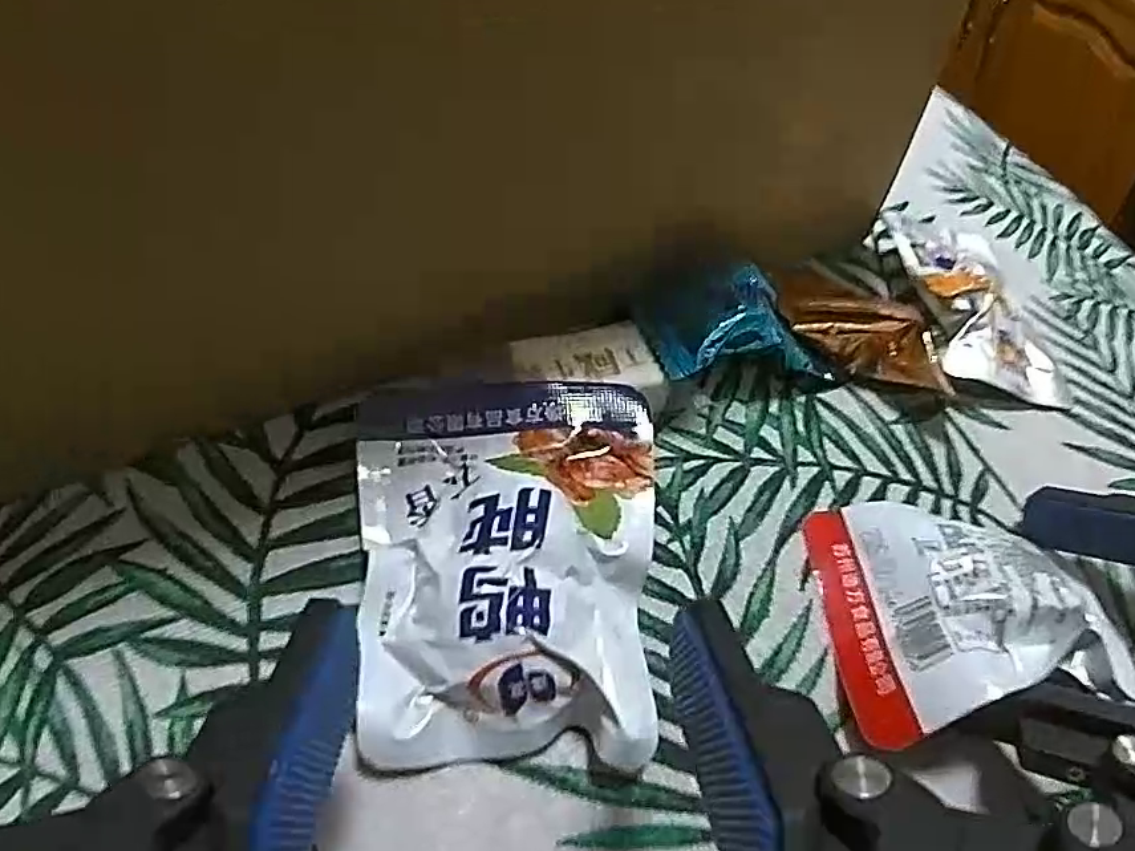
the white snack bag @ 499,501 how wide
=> 58 mm.
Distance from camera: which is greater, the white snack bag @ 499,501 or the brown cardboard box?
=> The white snack bag.
